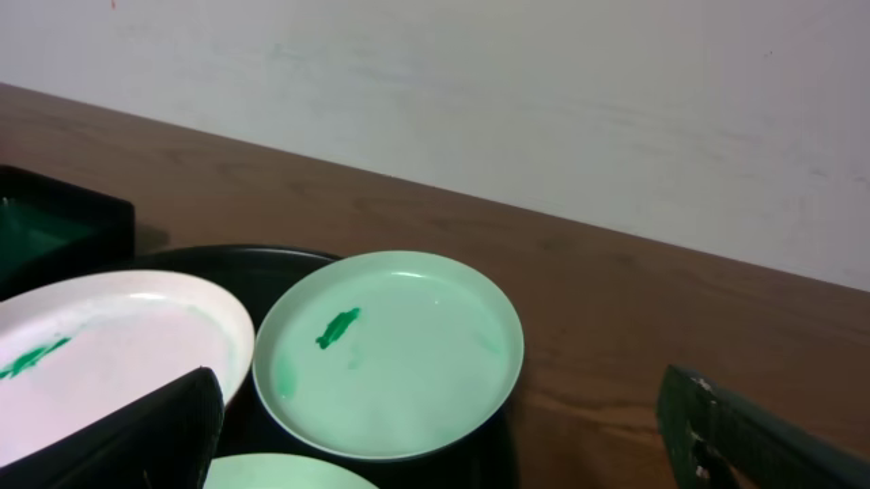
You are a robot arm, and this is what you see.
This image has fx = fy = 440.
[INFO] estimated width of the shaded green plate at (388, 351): 18.4 centimeters.
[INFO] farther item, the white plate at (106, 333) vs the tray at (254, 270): The tray.
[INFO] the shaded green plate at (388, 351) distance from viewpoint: 32.7 centimeters.
